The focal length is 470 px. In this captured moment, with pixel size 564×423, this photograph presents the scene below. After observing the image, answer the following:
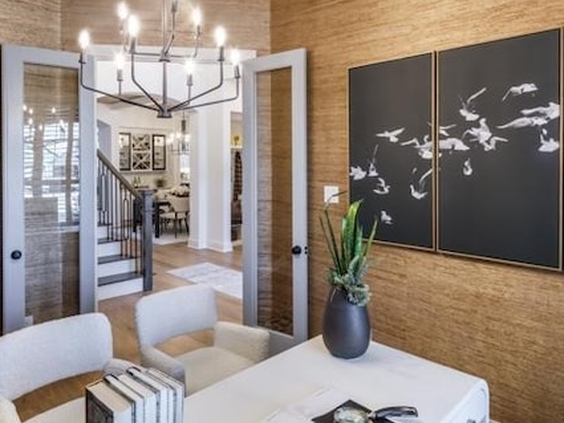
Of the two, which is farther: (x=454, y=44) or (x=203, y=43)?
(x=203, y=43)

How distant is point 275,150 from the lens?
3591 mm

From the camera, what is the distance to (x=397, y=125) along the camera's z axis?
2.86m

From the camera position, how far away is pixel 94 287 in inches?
132

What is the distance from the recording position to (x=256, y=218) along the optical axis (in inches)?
141

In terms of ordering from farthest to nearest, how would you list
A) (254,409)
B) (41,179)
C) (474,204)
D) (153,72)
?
(153,72) → (41,179) → (474,204) → (254,409)

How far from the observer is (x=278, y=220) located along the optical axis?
3616 millimetres

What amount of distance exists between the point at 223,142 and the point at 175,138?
4839 millimetres

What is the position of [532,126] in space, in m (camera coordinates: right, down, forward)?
(1.18, -0.40, 2.35)

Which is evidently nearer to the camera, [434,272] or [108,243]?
[434,272]

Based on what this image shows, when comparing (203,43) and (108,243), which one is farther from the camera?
(108,243)

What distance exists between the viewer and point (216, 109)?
8072 mm

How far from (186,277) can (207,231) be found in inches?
88.6

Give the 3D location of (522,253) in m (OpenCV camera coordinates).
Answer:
(1.17, 0.21, 2.41)

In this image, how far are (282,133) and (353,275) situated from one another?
1.95 metres

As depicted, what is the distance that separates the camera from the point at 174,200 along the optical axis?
1026cm

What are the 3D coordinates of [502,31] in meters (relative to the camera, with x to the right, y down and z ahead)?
(1.08, -0.89, 2.47)

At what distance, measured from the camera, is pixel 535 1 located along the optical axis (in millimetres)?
2361

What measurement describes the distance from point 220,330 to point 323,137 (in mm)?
1540

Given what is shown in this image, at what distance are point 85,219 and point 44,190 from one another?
13.5 inches

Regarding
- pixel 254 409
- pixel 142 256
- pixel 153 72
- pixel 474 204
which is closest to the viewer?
pixel 254 409

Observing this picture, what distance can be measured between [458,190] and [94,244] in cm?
244

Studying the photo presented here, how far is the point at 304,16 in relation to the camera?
342 cm
